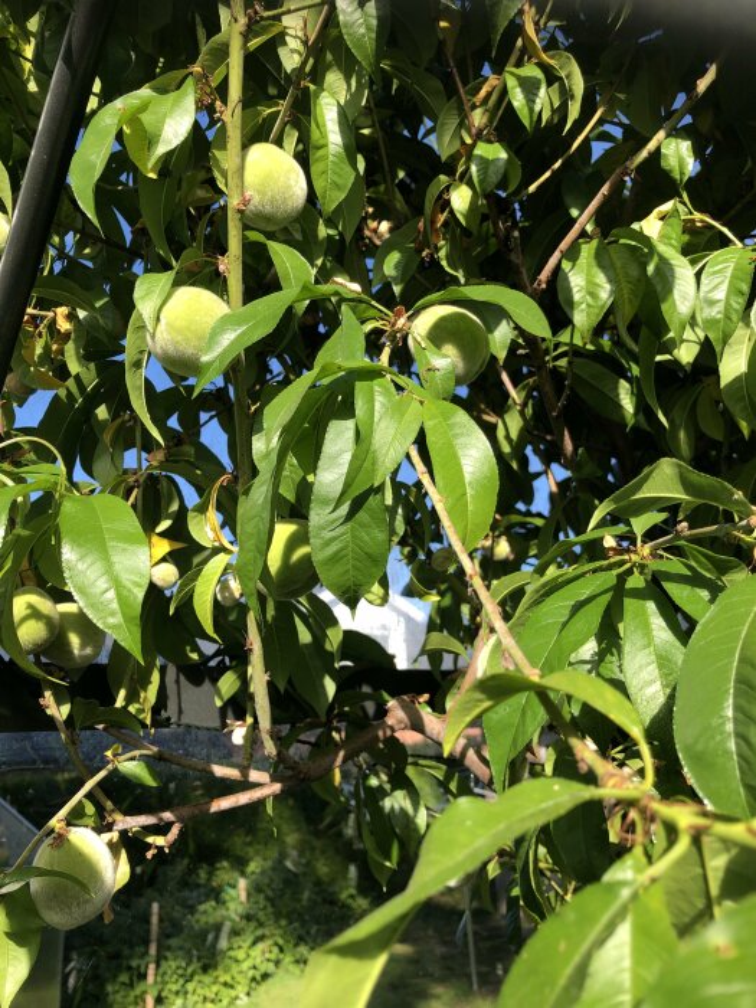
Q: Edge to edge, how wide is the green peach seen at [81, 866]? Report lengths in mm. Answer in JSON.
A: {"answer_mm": 47}
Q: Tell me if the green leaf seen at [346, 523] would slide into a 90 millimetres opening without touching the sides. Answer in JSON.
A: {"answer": true}
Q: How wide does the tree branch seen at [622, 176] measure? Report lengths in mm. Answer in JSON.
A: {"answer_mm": 7}
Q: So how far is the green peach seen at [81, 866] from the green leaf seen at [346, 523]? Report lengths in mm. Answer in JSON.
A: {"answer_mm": 289}
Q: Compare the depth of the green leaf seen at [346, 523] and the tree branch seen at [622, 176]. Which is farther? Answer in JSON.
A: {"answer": "tree branch"}
